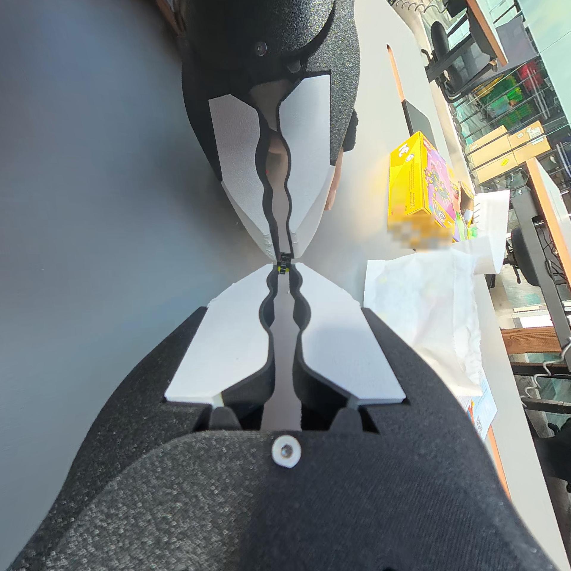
Which is the more faraway one, pixel (455, 29) or pixel (239, 364)?
(A) pixel (455, 29)
(B) pixel (239, 364)
Answer:
(A) pixel (455, 29)
Estimate the distance from the camera to pixel (365, 190).
(A) 16.9 cm
(B) 29.7 cm
(C) 52.1 cm
(D) 9.6 cm
Answer:
(B) 29.7 cm
How far does pixel (52, 233) lie from the point of view of this shot?
(A) 8.0 cm
(B) 12.0 cm
Answer:
(B) 12.0 cm
How far would I have to move to get from pixel (52, 233) to pixel (67, 114) in a straight line?
(A) 4.8 cm
(B) 7.2 cm
Answer:
(B) 7.2 cm
